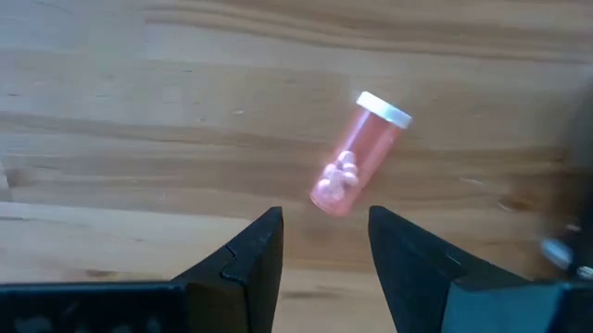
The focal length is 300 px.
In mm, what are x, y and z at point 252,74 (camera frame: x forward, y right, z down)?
(162, -27, -50)

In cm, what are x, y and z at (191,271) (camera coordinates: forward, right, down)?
(6.2, -2.3, 2.2)

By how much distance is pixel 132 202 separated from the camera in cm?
18.3

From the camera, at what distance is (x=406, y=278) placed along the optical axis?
0.257ft

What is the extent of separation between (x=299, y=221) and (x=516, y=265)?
5.77 inches

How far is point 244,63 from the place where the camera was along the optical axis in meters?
0.161

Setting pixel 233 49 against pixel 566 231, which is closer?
pixel 233 49

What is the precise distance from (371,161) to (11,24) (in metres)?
0.206

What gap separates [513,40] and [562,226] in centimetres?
12.1

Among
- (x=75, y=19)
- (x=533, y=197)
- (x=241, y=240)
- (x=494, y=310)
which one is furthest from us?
(x=533, y=197)

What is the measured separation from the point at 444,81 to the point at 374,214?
10.3cm

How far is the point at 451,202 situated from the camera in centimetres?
18.3

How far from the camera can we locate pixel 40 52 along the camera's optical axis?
0.522ft

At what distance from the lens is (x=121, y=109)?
168 millimetres

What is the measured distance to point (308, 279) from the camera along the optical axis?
199mm

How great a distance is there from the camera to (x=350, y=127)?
171 mm

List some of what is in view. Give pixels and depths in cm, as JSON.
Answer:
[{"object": "pink bottle", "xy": [357, 154], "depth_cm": 17.5}]

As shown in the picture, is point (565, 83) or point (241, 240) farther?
point (565, 83)
